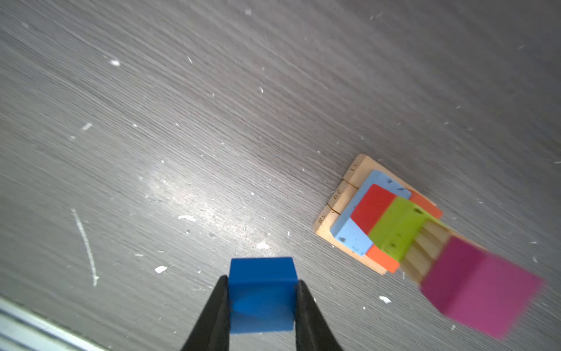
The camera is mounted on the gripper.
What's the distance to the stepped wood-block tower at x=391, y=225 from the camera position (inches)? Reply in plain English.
I'd say 4 inches.
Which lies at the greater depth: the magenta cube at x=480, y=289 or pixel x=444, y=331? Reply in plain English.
Probably pixel x=444, y=331.
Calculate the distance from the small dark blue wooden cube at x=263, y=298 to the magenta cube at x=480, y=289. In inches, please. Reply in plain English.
Close to 3 inches.
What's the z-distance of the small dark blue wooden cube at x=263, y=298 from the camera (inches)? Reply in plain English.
About 3 inches.
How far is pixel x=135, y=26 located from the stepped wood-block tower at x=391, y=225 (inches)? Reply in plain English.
About 9 inches.
